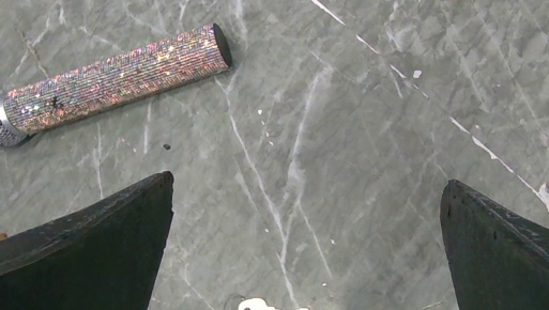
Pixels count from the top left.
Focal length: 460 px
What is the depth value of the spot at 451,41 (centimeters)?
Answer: 34.6 centimetres.
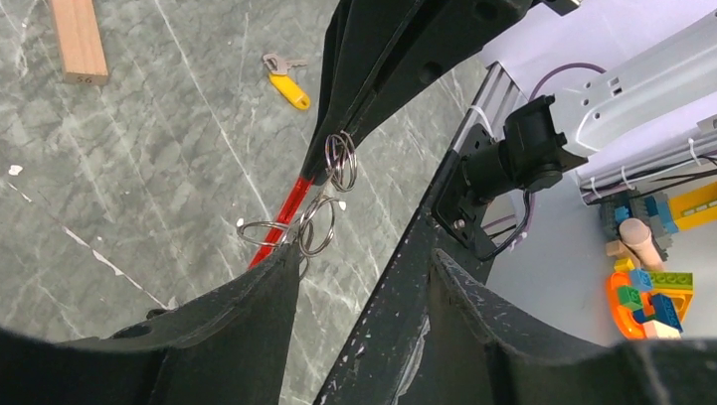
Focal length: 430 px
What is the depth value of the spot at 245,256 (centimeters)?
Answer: 34.0 centimetres.
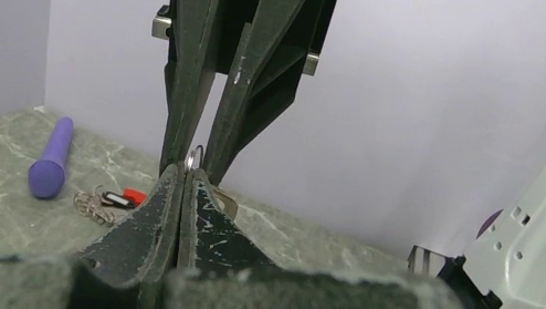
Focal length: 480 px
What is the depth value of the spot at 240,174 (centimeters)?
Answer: 79.8 centimetres.
